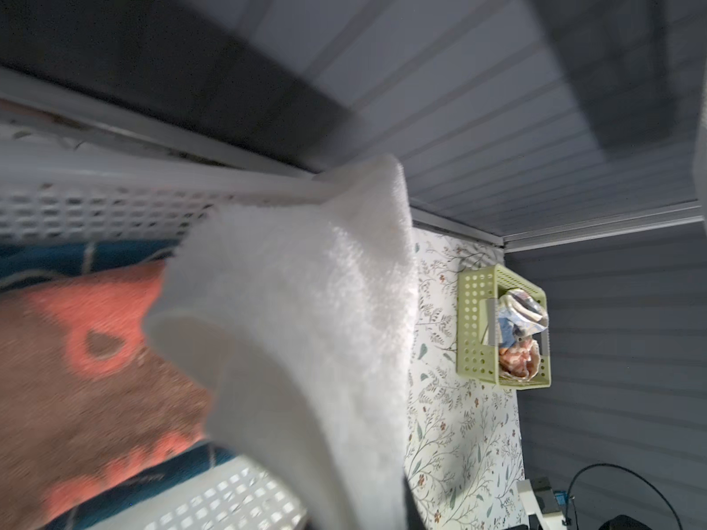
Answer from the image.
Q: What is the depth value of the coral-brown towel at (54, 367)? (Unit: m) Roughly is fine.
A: Roughly 0.18 m.
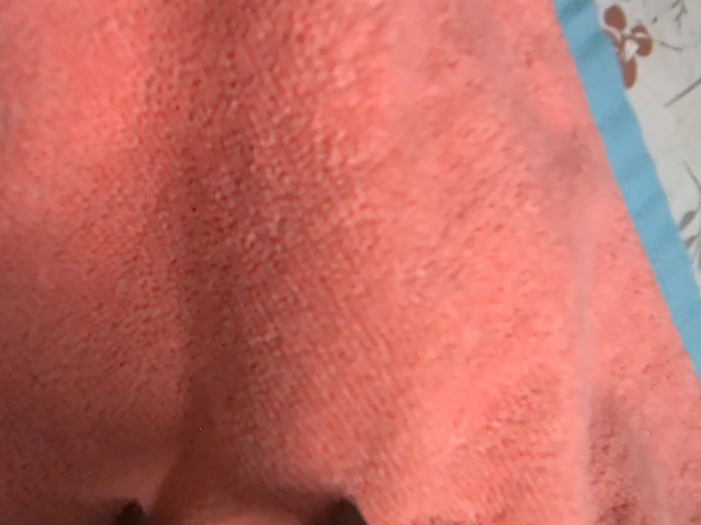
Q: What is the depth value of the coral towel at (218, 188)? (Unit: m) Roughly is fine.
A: Roughly 0.08 m.
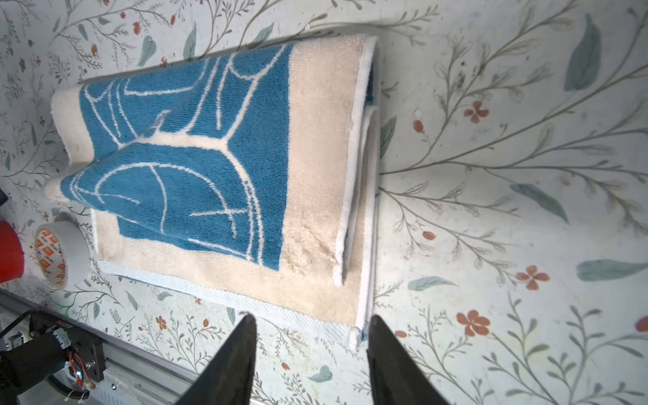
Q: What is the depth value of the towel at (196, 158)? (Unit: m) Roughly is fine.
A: Roughly 0.18 m.
